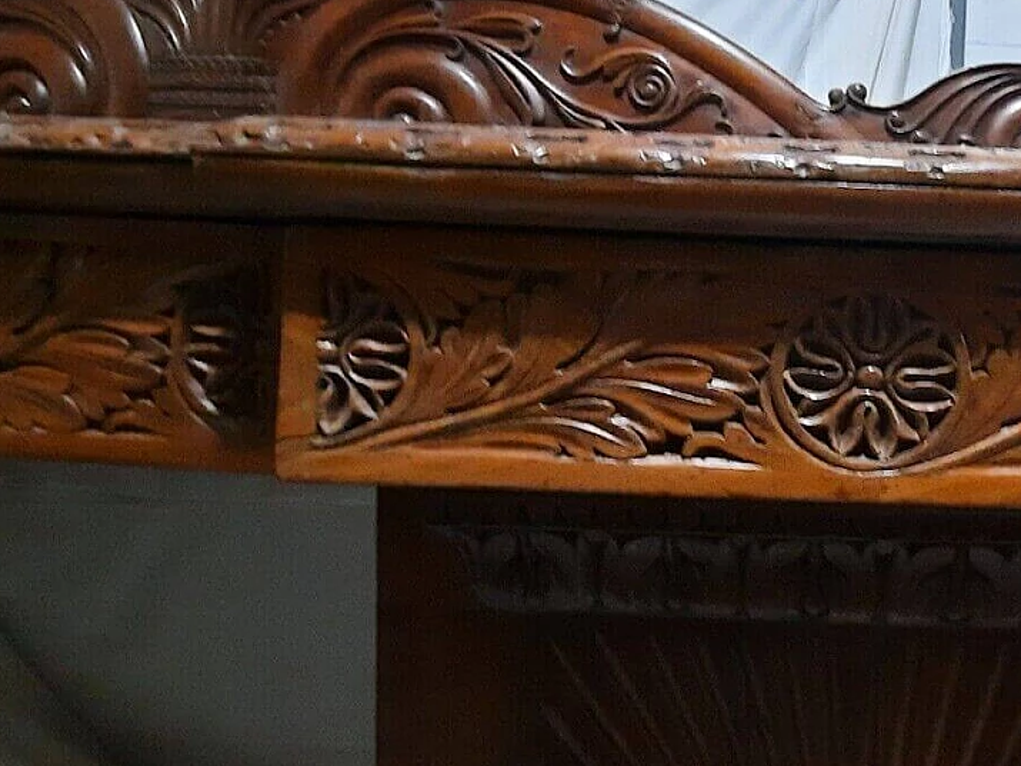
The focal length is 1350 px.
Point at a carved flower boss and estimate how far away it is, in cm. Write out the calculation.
Position in the image: (870, 379)
Endpoints: (787, 402), (961, 355)
Size in pixels = √((961 - 787)² + (402 - 355)²) = 180 px
True size ≈ 8.4 cm
Distance from the camera = focal length × true size / size in pixels = 1350 × 8.4 / 180 = 63.0 cm
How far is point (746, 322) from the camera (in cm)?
62.9
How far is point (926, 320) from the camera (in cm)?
63.1
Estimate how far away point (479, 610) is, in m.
0.711
